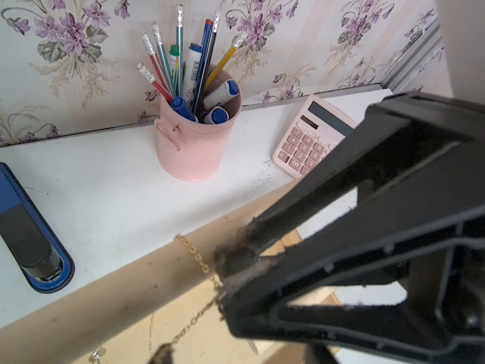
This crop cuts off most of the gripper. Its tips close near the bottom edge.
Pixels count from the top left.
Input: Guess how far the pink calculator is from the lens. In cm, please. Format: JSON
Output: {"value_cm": 48.3}
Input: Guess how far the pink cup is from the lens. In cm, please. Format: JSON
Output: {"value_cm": 31.9}
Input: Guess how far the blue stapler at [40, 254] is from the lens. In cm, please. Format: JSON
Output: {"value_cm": 25.0}
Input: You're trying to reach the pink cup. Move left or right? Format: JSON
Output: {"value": "left"}
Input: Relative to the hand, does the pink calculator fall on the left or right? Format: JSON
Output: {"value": "right"}
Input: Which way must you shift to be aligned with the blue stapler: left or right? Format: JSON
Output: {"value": "left"}
